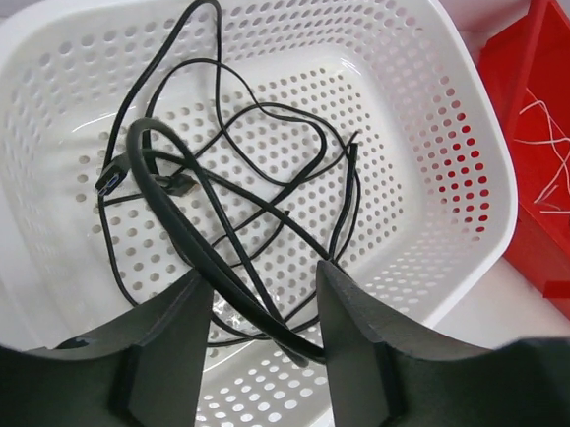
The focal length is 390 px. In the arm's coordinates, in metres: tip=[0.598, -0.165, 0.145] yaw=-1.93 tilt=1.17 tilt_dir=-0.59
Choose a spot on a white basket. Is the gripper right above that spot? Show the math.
White basket: at (371, 56)
Spot straight below the gripper: (177, 288)
Error right in the picture ≈ 0.164 m
Error up in the picture ≈ 0.217 m
Picture right, in the arm's axes = (cos(yaw), sin(yaw)) = (cos(-1.93), sin(-1.93)) = (-0.352, -0.936)
Picture up, in the arm's axes = (-sin(yaw), cos(yaw)) = (0.936, -0.352)
Move = error right · picture right + error up · picture up = 0.164 · (-0.352, -0.936) + 0.217 · (0.936, -0.352) = (0.145, -0.230) m
Target = tip + move = (0.598, -0.165) + (0.145, -0.230) = (0.743, -0.395) m
Length of the move = √(0.145² + (-0.230)²) = 0.272 m
Lined up (within 0.02 m)? 0.272 ≥ 0.02, so no
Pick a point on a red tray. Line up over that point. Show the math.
Red tray: at (529, 67)
Spot straight below the gripper: (177, 288)
Error right in the picture ≈ 0.330 m
Error up in the picture ≈ 0.228 m
Picture right, in the arm's axes = (cos(yaw), sin(yaw)) = (cos(-1.93), sin(-1.93)) = (-0.352, -0.936)
Picture up, in the arm's axes = (-sin(yaw), cos(yaw)) = (0.936, -0.352)
Move = error right · picture right + error up · picture up = 0.330 · (-0.352, -0.936) + 0.228 · (0.936, -0.352) = (0.097, -0.389) m
Target = tip + move = (0.598, -0.165) + (0.097, -0.389) = (0.695, -0.554) m
Length of the move = √(0.097² + (-0.389)²) = 0.401 m
Lined up to begin with (within 0.02 m)? 0.401 ≥ 0.02, so no
